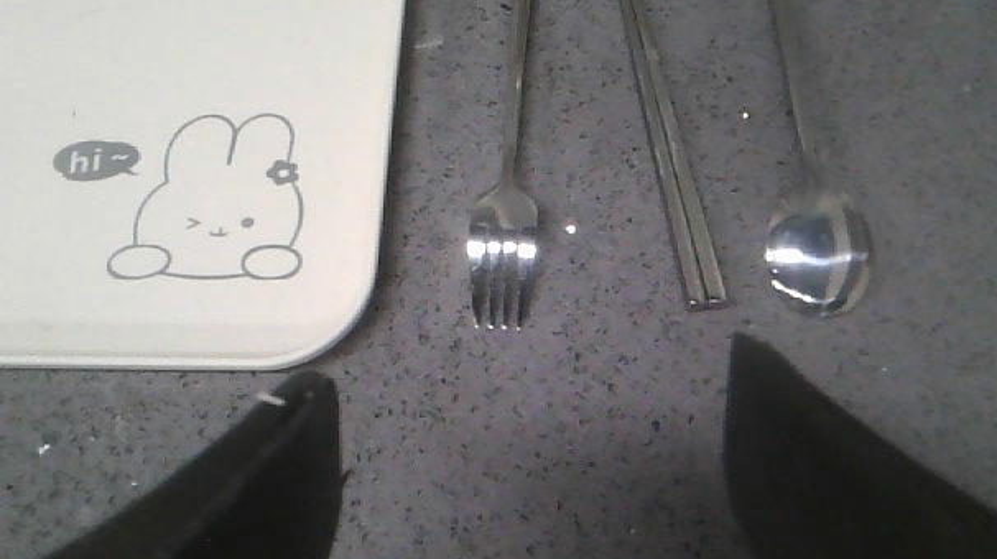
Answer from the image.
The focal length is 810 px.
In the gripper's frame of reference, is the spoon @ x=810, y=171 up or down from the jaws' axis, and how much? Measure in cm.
The gripper should go 2.7 centimeters down.
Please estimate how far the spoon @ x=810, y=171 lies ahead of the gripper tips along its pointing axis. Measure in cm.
Roughly 19.6 centimeters.
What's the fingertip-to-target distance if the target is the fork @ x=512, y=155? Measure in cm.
The gap is 20.1 centimeters.
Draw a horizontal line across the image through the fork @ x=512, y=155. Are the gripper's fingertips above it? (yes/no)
No.
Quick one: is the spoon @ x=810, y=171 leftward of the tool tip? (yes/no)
No.
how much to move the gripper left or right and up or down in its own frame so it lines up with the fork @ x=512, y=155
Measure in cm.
You'd move 0.8 centimeters left and 2.2 centimeters down.
